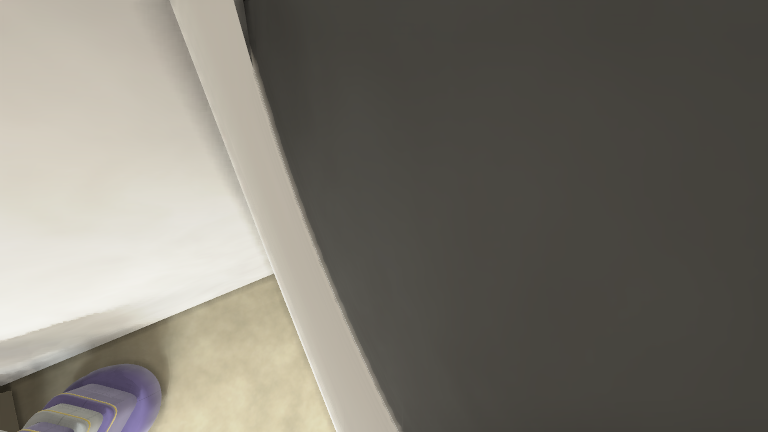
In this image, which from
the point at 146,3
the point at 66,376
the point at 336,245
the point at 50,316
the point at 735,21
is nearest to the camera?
the point at 735,21

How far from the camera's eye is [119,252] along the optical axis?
0.854 meters

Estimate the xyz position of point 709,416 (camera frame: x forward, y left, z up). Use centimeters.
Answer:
(11.6, -13.4, -8.2)

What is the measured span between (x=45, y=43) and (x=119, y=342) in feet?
8.584

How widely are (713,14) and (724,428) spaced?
0.152 metres

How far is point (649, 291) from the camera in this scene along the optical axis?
119mm

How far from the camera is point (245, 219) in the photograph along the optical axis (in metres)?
1.058

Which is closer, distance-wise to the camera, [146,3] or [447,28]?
[447,28]

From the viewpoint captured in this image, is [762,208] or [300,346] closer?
[762,208]

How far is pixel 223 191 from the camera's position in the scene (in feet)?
2.604

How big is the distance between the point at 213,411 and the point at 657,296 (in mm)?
2829

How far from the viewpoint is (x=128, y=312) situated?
1.548 m

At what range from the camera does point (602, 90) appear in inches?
4.31

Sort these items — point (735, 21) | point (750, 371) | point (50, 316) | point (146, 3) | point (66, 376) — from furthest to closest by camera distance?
point (66, 376)
point (50, 316)
point (146, 3)
point (750, 371)
point (735, 21)

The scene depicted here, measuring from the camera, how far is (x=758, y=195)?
8.5cm

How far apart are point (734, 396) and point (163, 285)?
1772 millimetres

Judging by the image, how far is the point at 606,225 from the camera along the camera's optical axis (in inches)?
4.91

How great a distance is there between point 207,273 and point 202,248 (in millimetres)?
485

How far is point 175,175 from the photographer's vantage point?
633mm

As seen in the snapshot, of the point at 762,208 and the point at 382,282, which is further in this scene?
the point at 382,282

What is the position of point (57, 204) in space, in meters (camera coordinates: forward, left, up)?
(0.554, 0.644, 0.023)

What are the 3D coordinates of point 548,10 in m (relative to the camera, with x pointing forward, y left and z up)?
(0.116, -0.068, 0.085)

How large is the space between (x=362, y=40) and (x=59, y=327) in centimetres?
187.5
